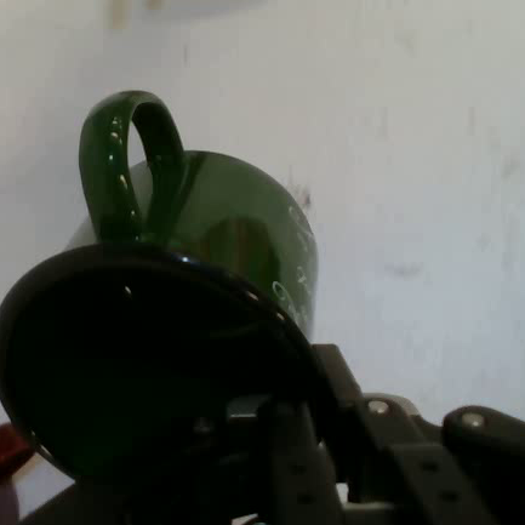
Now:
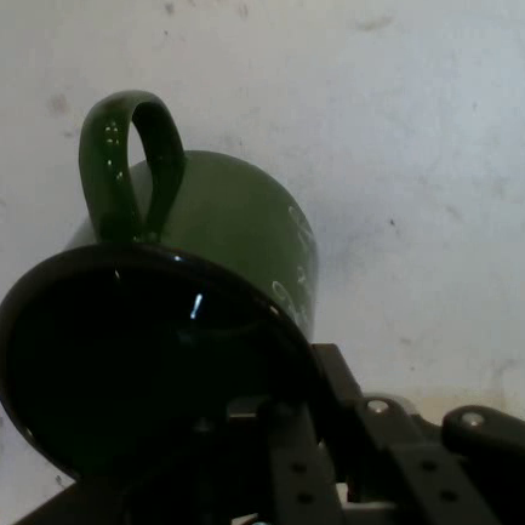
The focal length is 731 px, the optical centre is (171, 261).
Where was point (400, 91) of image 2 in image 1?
[417, 327]
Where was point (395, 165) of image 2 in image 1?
[403, 383]
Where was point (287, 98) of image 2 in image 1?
[329, 309]
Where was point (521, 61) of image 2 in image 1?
[511, 329]
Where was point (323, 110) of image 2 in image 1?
[354, 326]
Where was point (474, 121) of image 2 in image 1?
[469, 365]
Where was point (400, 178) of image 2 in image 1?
[405, 394]
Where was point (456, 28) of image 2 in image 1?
[466, 292]
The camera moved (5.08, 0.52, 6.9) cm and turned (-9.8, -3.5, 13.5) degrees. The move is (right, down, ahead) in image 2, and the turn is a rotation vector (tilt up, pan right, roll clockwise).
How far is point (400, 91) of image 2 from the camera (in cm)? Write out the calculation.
Same point in image 1: (417, 327)
Lens distortion: small
With the camera's turn undone = (417, 327) rotated by (9.8, 3.5, -13.5) degrees = (463, 136)
Disparity in x = 463 - 400 = 63 px
Pixels from centre = 463 - 171 = 292 px
Depth = (focal length * move right - pixels from centre * move ahead) / disparity = (731 * 5.08 - 292 * 6.9) / 63 = (3713.48 - 2014.8) / 63 = 1698.68 / 63 = 27.0 cm
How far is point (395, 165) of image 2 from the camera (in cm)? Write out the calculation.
Same point in image 1: (403, 383)
Lens distortion: small
With the camera's turn undone = (403, 383) rotated by (9.8, 3.5, -13.5) degrees = (459, 196)
Disparity in x = 459 - 395 = 64 px
Pixels from centre = 459 - 171 = 288 px
Depth = (focal length * move right - pixels from centre * move ahead) / disparity = (731 * 5.08 - 288 * 6.9) / 64 = (3713.48 - 1987.2) / 64 = 1726.28 / 64 = 27.0 cm
